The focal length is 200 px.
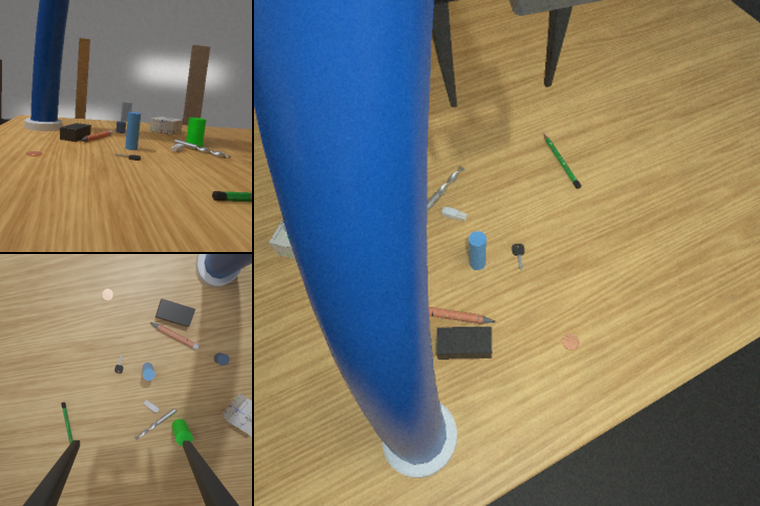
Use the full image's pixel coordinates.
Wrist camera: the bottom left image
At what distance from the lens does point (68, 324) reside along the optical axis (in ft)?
1.498

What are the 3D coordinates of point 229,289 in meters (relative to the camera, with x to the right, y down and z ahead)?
(0.219, -0.191, 0.414)

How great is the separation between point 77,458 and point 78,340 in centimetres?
31.7

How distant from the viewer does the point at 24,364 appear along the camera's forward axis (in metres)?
0.489

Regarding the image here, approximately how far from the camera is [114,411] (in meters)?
0.505

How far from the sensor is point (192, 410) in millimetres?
490

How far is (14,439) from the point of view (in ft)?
1.792

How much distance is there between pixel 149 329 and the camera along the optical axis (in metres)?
0.447

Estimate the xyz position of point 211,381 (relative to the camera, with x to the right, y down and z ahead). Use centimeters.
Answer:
(20.4, 0.4, 46.8)

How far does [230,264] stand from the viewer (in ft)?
1.010

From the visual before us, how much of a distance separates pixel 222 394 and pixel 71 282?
42.9 centimetres

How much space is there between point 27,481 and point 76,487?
142 mm

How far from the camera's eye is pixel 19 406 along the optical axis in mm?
519
